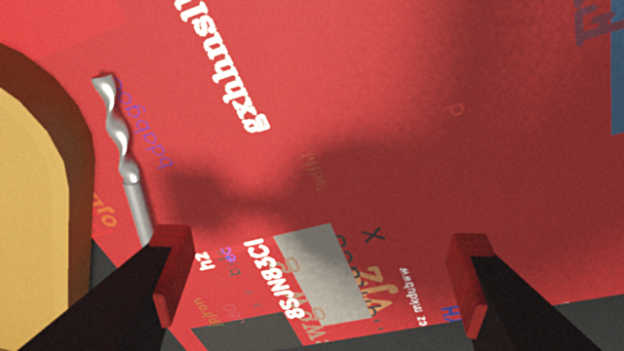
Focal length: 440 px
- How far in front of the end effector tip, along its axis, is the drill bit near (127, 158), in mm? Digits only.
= 20
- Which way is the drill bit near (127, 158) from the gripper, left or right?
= left
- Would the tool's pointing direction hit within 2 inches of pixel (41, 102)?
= no
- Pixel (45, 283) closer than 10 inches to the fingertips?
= yes
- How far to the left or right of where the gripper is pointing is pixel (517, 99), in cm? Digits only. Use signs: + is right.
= +5.4
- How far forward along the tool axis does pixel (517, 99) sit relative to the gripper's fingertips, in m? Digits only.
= 0.020
